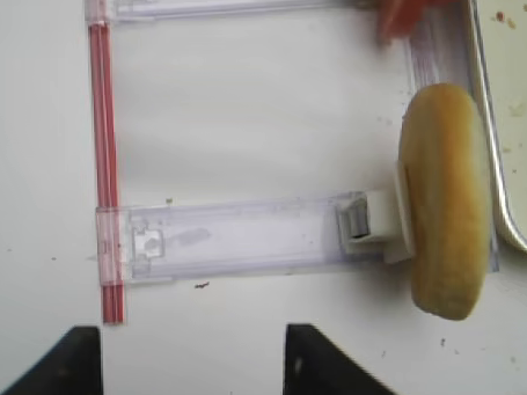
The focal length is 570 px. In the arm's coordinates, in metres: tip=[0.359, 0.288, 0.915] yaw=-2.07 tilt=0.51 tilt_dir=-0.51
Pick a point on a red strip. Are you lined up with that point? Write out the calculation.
Red strip: pixel (112, 293)
Spot straight below the gripper: (188, 336)
Error right in the picture ≈ -0.038 m
Error up in the picture ≈ 0.021 m
Picture right, in the arm's axes = (cos(yaw), sin(yaw)) = (cos(-2.07), sin(-2.07)) = (-0.479, -0.878)
Picture up, in the arm's axes = (-sin(yaw), cos(yaw)) = (0.878, -0.479)
Move = error right × picture right + error up × picture up = -0.038 × (-0.479, -0.878) + 0.021 × (0.878, -0.479) = (0.037, 0.023) m
Target = tip + move = (0.359, 0.288) + (0.037, 0.023) = (0.396, 0.311) m
Distance to move = √(0.037² + 0.023²) = 0.044 m
Lined up (within 0.02 m)? 0.044 ≥ 0.02, so no
